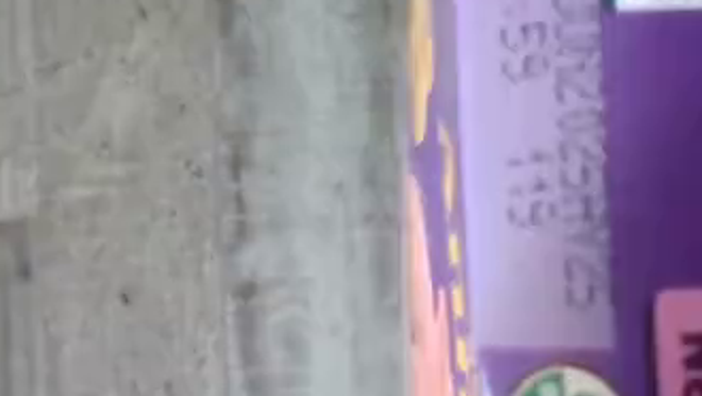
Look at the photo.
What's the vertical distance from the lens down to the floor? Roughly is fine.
406 mm
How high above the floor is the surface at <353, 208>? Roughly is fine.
0 mm
